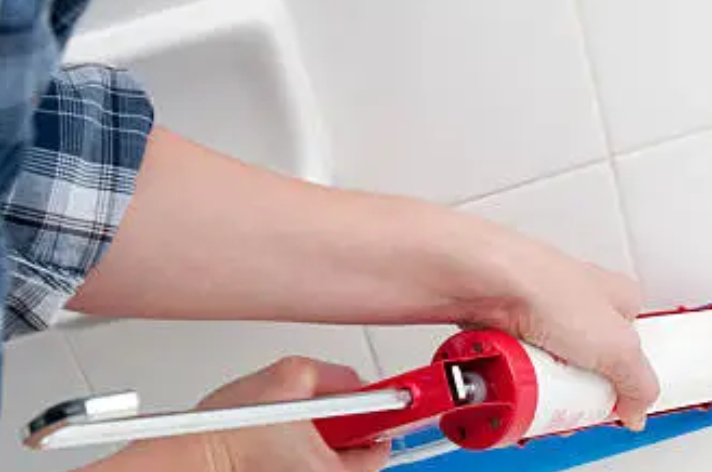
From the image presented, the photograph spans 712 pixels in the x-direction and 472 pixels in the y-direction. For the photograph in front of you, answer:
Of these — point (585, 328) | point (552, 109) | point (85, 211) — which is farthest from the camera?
point (552, 109)

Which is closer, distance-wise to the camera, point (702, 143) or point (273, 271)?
point (273, 271)

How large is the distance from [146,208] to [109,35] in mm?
200

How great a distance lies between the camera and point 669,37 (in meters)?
0.87

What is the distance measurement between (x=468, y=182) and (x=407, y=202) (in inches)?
7.2

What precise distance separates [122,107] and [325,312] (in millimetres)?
166

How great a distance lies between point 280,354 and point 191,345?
0.06 meters

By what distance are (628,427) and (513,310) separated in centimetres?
14

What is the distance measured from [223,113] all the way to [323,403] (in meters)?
0.26

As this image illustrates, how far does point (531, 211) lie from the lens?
3.04ft

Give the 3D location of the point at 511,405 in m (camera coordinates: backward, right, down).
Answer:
(-0.73, 0.09, 0.09)

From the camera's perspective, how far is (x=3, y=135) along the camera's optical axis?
1.40ft

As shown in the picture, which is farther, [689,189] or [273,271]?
[689,189]

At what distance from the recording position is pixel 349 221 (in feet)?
2.30

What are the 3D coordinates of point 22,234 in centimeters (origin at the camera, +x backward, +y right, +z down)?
(-64, -16, 0)

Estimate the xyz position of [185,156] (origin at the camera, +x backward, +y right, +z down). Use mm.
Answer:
(-660, -85, -39)

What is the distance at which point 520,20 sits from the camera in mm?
849

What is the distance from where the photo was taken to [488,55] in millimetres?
858

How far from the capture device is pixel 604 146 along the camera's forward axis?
0.91 meters

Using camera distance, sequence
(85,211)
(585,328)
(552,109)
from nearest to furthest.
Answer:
(85,211) → (585,328) → (552,109)

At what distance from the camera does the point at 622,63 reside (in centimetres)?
88

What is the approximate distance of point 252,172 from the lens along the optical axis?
26.6 inches

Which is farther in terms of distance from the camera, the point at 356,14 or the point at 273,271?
the point at 356,14
